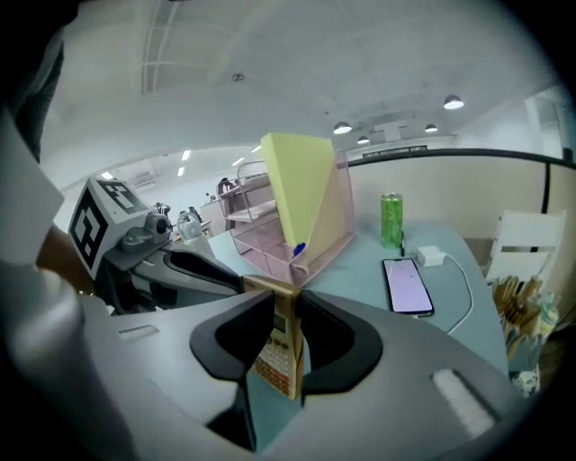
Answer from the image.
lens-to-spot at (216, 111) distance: 7.3 ft.
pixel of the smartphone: (408, 286)
